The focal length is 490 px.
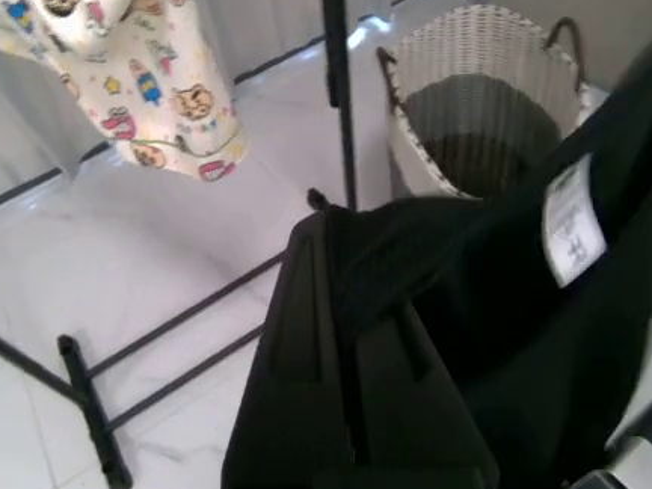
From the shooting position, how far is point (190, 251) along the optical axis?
4.151 ft

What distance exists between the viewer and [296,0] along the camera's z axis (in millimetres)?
1572

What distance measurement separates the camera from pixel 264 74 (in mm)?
1653

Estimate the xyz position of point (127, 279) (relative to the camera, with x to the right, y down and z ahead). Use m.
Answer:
(-0.511, 0.092, 1.222)

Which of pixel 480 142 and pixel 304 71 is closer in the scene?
pixel 480 142

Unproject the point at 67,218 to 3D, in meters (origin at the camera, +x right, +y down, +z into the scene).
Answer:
(-0.747, -0.075, 1.354)

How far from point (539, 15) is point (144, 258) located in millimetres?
1396

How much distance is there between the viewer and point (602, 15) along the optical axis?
55.93 inches

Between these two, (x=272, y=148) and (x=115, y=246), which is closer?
(x=115, y=246)

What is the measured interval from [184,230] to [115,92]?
0.720m

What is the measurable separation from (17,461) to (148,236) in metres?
0.603

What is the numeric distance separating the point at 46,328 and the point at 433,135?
1064 mm

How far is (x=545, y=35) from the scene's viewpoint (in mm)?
926

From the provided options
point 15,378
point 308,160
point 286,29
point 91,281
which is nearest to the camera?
point 15,378

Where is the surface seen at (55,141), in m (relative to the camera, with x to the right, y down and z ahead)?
(-0.791, -0.302, 1.365)

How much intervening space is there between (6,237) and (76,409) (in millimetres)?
606

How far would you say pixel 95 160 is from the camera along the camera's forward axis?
147.1 centimetres

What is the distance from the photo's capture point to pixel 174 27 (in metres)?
0.495

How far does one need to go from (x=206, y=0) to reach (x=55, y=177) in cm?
69.4

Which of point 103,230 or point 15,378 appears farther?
point 103,230

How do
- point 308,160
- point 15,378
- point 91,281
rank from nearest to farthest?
1. point 15,378
2. point 91,281
3. point 308,160

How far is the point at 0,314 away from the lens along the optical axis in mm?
1181

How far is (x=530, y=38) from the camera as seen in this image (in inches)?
38.19
